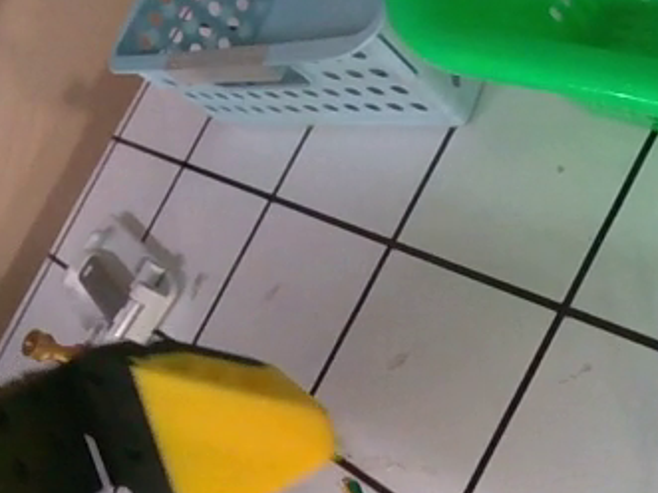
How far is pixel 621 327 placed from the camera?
0.943ft

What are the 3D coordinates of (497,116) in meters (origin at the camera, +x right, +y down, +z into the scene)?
(0.079, -0.060, 0.369)

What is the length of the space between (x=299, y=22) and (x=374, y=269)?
0.636 feet

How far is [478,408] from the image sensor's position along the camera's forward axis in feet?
1.020

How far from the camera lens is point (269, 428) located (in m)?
0.218

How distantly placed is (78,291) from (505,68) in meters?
0.348

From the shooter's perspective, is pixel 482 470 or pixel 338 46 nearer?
pixel 482 470

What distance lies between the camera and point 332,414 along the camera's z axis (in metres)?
0.358

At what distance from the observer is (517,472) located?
28.9cm

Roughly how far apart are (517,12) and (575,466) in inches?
7.25

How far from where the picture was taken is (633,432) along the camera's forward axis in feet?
0.877

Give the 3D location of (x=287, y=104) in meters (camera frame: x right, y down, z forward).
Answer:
(-0.022, -0.074, 0.426)

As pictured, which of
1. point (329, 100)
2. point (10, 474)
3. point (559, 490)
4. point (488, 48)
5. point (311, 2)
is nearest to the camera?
point (10, 474)

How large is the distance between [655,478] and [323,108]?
247 millimetres

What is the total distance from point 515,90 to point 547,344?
0.422 feet

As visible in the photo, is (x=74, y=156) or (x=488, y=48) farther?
(x=74, y=156)

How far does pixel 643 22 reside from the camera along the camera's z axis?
0.334 meters

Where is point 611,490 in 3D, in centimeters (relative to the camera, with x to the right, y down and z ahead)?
(9.9, 8.5, 26.4)

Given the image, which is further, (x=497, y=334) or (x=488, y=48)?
(x=497, y=334)

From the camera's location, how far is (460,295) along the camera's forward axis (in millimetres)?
340

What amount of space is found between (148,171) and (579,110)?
313mm

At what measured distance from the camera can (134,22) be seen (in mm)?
464

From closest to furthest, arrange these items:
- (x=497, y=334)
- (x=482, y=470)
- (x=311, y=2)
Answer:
(x=482, y=470) → (x=497, y=334) → (x=311, y=2)
